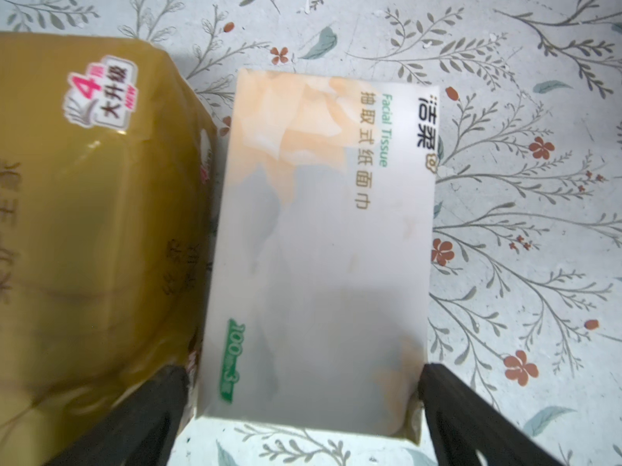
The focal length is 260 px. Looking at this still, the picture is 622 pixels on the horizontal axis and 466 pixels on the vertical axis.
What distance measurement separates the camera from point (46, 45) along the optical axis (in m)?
0.089

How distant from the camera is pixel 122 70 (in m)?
0.089

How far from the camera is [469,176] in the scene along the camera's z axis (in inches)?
6.12

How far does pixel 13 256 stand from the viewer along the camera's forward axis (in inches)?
3.04

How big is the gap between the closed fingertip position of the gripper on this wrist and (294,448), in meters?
0.077

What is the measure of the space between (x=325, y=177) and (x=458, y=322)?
0.373ft

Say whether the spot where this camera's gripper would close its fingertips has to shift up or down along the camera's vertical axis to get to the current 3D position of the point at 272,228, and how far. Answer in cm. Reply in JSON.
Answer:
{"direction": "up", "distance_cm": 5.1}

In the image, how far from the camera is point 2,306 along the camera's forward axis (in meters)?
0.076

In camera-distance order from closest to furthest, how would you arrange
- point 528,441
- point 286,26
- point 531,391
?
point 528,441
point 531,391
point 286,26

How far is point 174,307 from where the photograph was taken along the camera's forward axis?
11.6 cm

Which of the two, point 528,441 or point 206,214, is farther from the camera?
point 206,214

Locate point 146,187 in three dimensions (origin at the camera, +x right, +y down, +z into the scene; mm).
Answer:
(-59, -15, 93)

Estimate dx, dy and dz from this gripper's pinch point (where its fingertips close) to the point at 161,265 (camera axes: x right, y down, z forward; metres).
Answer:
(-0.060, -0.038, 0.009)

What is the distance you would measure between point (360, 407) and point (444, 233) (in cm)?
10.3

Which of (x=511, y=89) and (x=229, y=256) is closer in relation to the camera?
(x=229, y=256)

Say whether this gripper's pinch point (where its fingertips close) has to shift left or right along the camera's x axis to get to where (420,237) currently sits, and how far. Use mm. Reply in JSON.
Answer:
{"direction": "right", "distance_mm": 41}

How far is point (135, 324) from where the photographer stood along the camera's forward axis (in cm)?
9.2

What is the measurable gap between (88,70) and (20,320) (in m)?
0.077

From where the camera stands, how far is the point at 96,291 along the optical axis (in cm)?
8.2

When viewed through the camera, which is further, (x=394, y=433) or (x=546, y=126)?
(x=546, y=126)

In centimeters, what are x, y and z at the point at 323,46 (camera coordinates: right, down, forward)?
(0.8, -11.1, 16.5)

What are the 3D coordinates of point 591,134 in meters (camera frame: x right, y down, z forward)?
(0.168, -0.056, 0.157)

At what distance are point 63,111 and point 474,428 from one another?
0.151m

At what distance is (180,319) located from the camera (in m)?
0.122

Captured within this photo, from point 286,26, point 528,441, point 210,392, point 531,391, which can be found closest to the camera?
point 528,441

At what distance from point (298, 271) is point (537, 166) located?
16.0 cm

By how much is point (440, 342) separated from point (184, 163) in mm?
158
